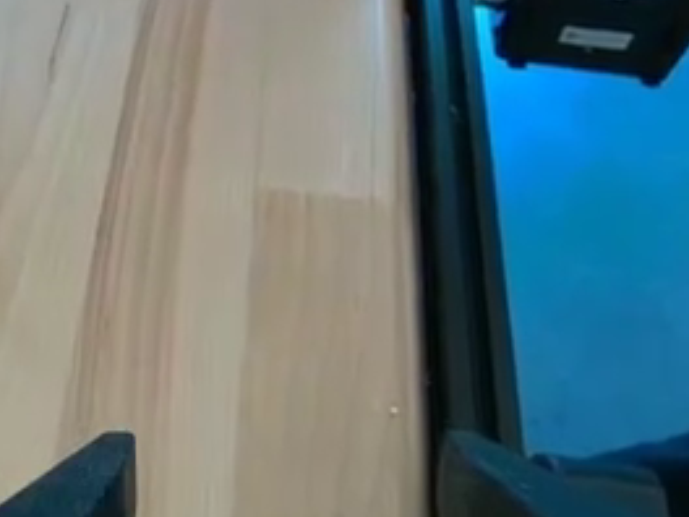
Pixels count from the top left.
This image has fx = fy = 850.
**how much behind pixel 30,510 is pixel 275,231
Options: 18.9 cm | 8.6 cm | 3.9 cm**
18.9 cm

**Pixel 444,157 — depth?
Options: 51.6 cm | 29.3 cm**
29.3 cm

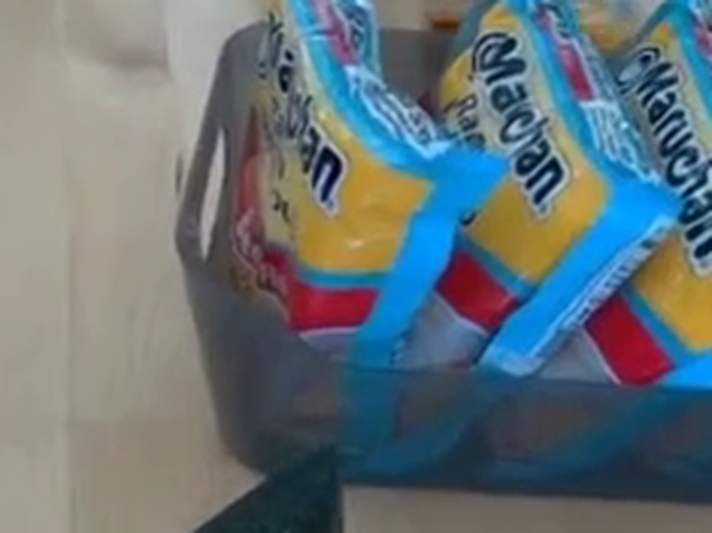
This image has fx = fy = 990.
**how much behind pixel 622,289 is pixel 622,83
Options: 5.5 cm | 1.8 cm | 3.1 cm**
5.5 cm

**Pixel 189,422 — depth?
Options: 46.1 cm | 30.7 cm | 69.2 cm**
30.7 cm

